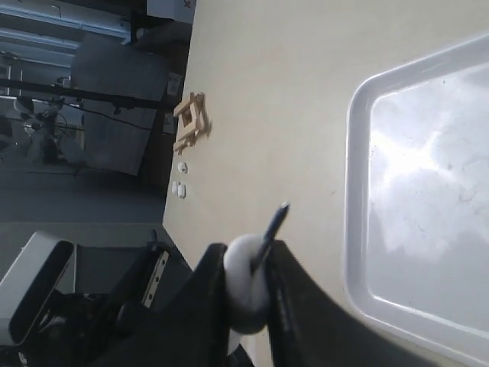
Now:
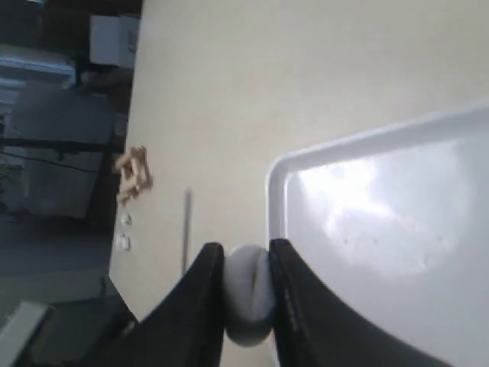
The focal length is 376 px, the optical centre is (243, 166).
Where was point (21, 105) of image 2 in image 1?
[81, 60]
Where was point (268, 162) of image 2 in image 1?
[350, 90]
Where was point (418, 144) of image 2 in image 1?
out of view
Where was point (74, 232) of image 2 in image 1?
[127, 186]
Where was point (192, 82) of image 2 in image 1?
[260, 16]
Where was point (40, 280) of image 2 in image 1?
[97, 227]
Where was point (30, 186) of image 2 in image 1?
[88, 139]
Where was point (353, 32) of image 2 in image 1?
out of view
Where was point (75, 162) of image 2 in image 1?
[129, 118]
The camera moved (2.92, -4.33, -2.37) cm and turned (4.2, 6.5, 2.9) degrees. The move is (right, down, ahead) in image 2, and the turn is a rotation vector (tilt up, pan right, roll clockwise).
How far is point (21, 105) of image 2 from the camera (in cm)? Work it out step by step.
Match in image 1: (81, 60)
Lens distortion: small
Without the rotation = (81, 60) rotated by (-4.2, -6.5, -2.9) degrees = (26, 94)
Shift in y = 94 - 105 = -11 px
Pixels from centre = 94 - 166 = -72 px
Depth = (focal length * move down - pixels from centre * move ahead) / shift = (376 * (-4.33) - (-72) * (-2.37)) / (-11) = (-1628.08 - 170.64) / (-11) = -1798.72 / (-11) = 163.5 cm
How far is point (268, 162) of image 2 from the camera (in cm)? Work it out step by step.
Match in image 1: (350, 90)
Lens distortion: small
Without the rotation = (350, 90) rotated by (-4.2, -6.5, -2.9) degrees = (301, 116)
Shift in y = 116 - 162 = -46 px
Pixels from centre = 116 - 166 = -50 px
Depth = (focal length * move down - pixels from centre * move ahead) / shift = (376 * (-4.33) - (-50) * (-2.37)) / (-46) = (-1628.08 - 118.5) / (-46) = -1746.58 / (-46) = 38.0 cm
